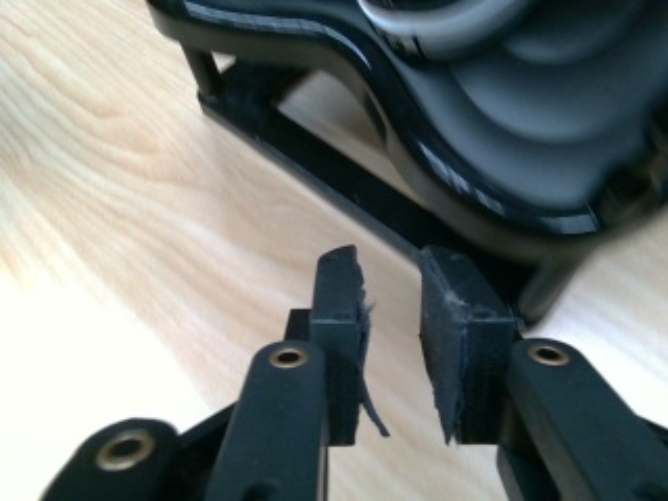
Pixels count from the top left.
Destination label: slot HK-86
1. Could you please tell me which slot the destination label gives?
Slot HK-86
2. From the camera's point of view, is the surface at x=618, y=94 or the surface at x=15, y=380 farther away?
surface at x=15, y=380
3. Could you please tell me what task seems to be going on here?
The gripper, with its jaws open, seems to be working near a dark, curved rack, though the exact task isn't clear.
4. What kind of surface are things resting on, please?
A light wood-grain surface
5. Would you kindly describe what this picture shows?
A black two-jawed gripper with worn, frayed pads is held open in front of a glossy dark object with a wavy edge and supporting posts, over a light wood-grain surface.
